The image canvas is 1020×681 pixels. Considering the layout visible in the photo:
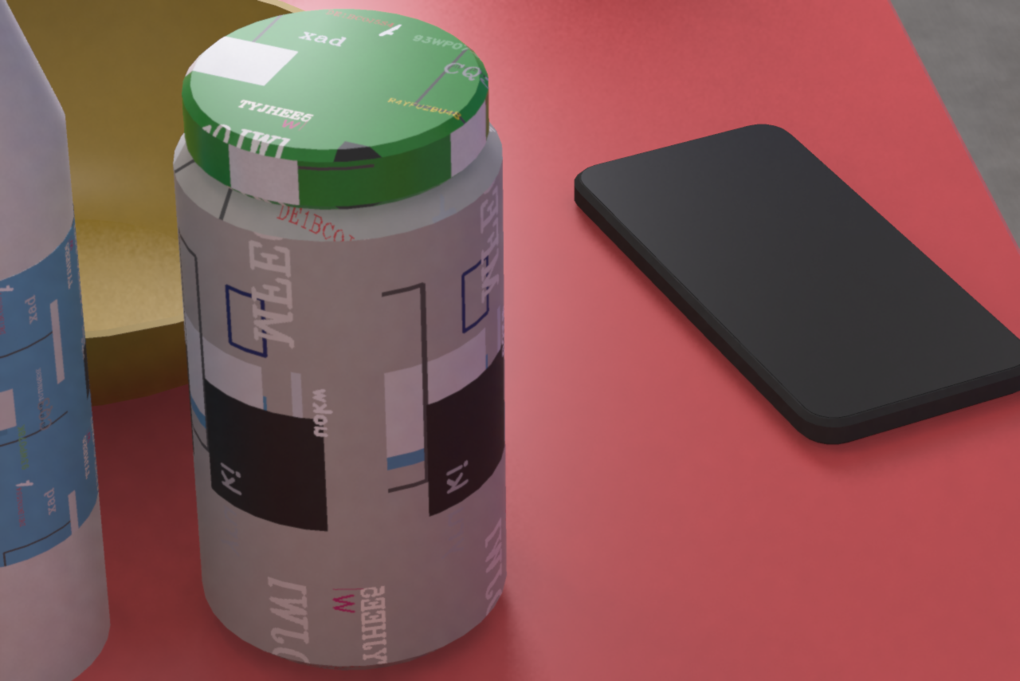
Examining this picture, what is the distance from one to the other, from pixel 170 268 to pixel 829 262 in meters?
0.182

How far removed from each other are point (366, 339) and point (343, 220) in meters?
0.029

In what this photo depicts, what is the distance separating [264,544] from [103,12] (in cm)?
25.8

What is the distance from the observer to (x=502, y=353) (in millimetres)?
801

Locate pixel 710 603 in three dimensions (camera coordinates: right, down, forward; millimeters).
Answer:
(49, 64, 840)

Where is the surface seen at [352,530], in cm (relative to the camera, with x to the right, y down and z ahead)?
(-3.6, 4.3, 79.0)

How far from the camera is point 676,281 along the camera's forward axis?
94.7 cm

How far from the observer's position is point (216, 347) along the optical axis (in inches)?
30.60

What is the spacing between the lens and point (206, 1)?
99.8cm

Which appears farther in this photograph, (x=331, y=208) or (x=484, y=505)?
(x=484, y=505)

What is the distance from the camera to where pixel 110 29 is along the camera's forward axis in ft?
3.298

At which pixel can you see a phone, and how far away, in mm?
(801,283), 945 mm

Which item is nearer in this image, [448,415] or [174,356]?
[448,415]

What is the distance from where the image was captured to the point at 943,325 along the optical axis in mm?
927

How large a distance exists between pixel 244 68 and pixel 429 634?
0.465 feet

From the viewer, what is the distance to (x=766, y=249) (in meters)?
0.960

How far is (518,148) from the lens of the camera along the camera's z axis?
1024mm

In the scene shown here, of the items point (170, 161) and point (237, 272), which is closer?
point (237, 272)
